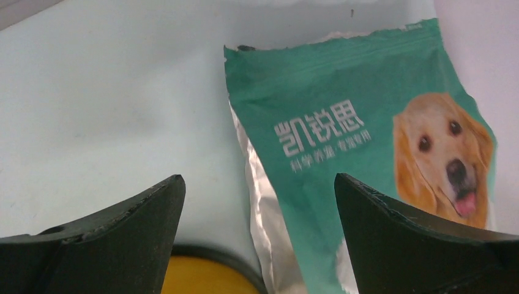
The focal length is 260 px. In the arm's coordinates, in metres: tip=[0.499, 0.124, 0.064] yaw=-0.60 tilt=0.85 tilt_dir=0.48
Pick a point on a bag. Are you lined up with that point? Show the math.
Bag: at (354, 106)
Where the gripper would land if it went straight down: (226, 164)
Error right in the picture: about 0.072 m
Error up in the picture: about 0.042 m
Picture right, in the arm's axes = (cos(yaw), sin(yaw)) = (cos(-0.60), sin(-0.60)) = (0.825, -0.565)
Picture up, in the arm's axes = (-sin(yaw), cos(yaw)) = (0.565, 0.825)
Move = error right * picture right + error up * picture up = 0.072 * (0.825, -0.565) + 0.042 * (0.565, 0.825) = (0.083, -0.006) m
Goal = tip + move = (0.499, 0.124) + (0.083, -0.006) = (0.582, 0.118) m
Distance to move = sqrt(0.083^2 + (-0.006)^2) = 0.083 m
Lined up (within 0.02 m)? 0.083 >= 0.02, so no
